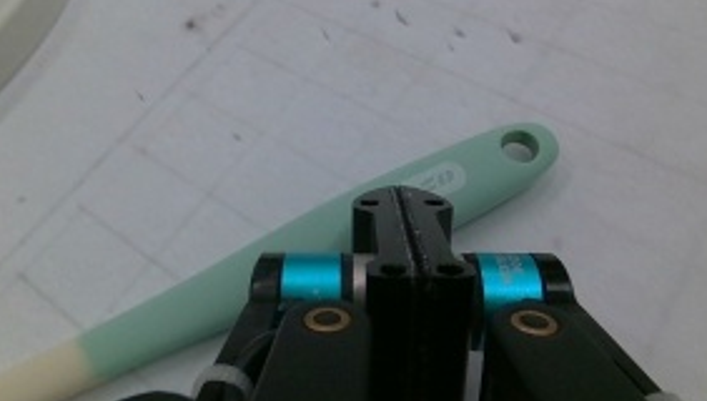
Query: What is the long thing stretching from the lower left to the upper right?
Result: It is a green utensil handle with a hole at one end and a cream-coloured section at the other.
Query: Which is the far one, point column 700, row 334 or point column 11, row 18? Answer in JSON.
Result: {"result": "point column 11, row 18"}
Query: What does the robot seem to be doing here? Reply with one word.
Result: Grasping
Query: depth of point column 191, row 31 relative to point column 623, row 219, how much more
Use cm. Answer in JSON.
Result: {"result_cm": 4}
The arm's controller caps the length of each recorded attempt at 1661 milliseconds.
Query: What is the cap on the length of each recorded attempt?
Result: Each recorded attempt is capped at 1661 milliseconds.
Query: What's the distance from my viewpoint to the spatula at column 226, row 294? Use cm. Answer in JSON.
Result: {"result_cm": 10}
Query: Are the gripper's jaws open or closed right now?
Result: Closed, or nearly so
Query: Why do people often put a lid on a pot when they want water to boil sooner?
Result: A lid traps heat and steam, so the water warms up faster.
